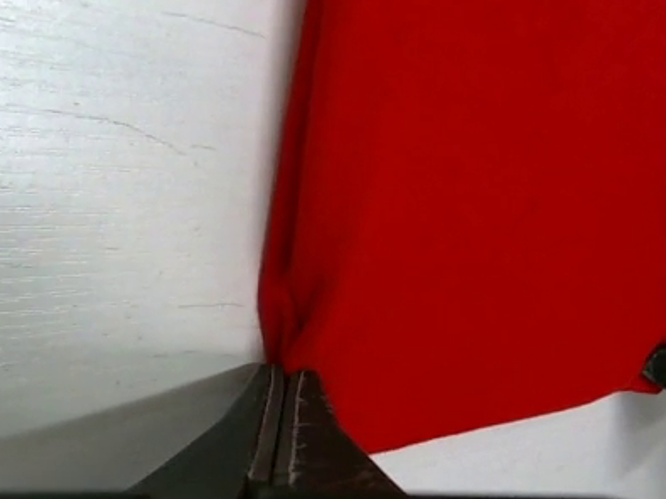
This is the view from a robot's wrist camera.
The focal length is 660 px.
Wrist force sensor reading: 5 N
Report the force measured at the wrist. The wrist force sensor reads 5 N.
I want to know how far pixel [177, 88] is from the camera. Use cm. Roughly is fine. About 12 centimeters
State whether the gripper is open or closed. Closed
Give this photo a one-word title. Grasp
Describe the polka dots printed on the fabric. No polka dots; it's plain.
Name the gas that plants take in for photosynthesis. Carbon dioxide
